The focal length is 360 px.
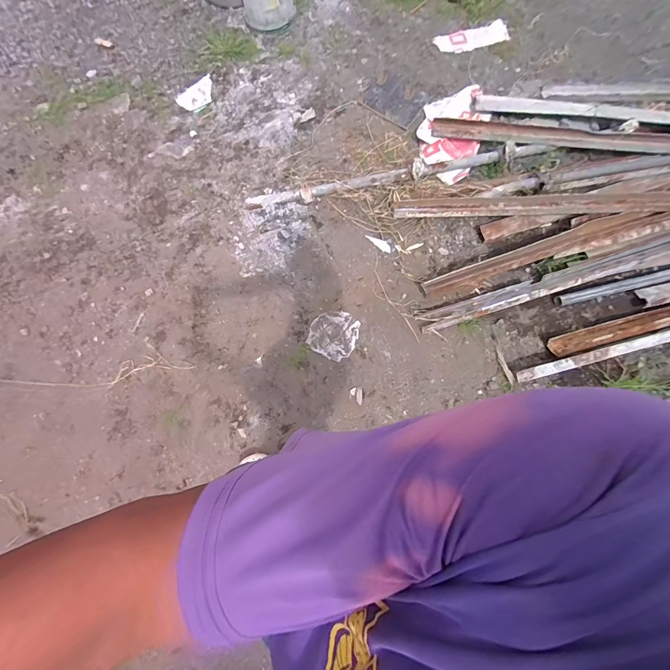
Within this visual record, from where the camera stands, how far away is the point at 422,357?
4.922ft

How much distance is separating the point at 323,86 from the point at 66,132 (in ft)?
4.581

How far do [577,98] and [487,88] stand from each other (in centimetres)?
46.5

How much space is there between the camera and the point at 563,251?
1.577 metres

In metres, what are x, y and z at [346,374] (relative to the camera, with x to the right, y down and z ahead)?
(0.048, 0.163, 1.459)

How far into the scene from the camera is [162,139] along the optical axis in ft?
6.089

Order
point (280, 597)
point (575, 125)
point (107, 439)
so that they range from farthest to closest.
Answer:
point (575, 125), point (107, 439), point (280, 597)

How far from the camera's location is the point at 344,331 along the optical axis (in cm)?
151.8

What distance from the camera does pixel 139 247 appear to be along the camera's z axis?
64.70 inches

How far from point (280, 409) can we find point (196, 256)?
79.6cm

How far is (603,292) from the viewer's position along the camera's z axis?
155.8cm

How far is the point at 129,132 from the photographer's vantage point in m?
1.898

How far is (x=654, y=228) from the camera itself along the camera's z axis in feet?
5.181

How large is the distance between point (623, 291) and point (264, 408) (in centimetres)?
162.0

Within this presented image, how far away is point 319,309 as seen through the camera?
1.551 metres

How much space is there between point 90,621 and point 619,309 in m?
1.923

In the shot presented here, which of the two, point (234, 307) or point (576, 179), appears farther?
point (576, 179)

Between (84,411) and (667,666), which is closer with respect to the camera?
(667,666)

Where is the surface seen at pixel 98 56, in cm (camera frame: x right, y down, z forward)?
(-138.3, -163.0, 209.0)

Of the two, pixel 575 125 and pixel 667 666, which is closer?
pixel 667 666

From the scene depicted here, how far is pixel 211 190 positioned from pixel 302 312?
77.4 cm

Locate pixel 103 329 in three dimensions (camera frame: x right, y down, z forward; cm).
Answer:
(-100.9, -2.4, 155.5)

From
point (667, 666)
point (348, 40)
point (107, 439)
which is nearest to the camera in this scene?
point (667, 666)
